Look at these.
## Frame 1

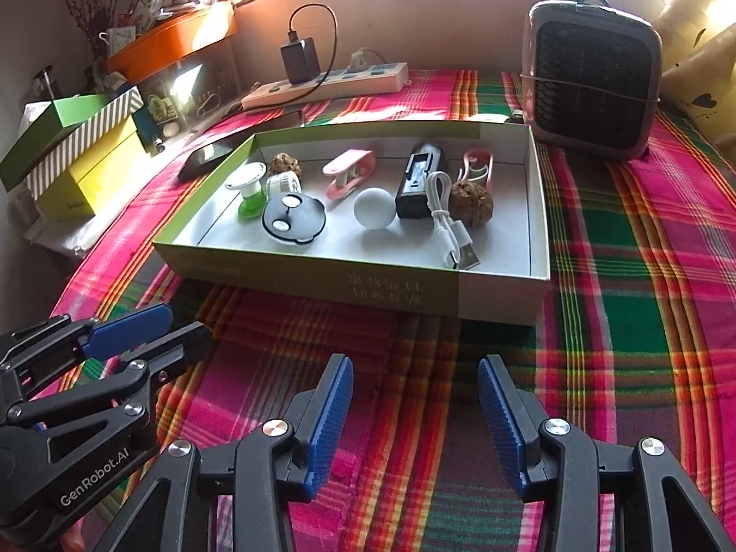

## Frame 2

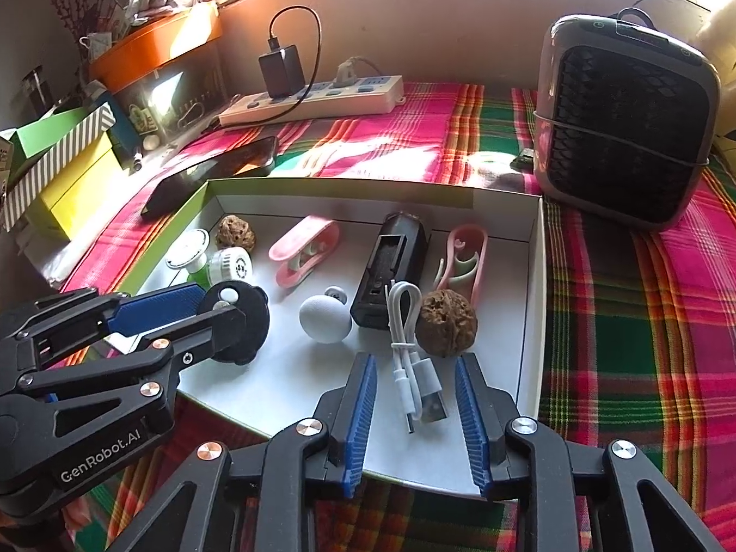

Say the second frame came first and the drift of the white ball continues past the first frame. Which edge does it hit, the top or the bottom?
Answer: the top
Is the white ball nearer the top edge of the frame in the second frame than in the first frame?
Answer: no
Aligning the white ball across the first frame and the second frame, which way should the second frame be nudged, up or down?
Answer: up
